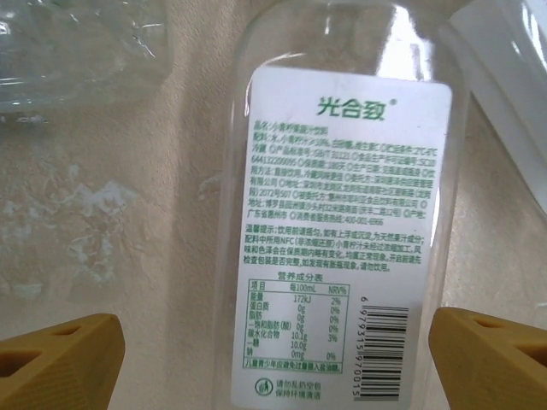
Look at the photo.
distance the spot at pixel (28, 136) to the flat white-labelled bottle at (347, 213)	13 centimetres
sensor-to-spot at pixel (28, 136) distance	13 centimetres
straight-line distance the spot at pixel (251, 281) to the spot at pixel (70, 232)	9 centimetres
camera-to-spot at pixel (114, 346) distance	9 centimetres
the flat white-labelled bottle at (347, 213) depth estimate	9 centimetres
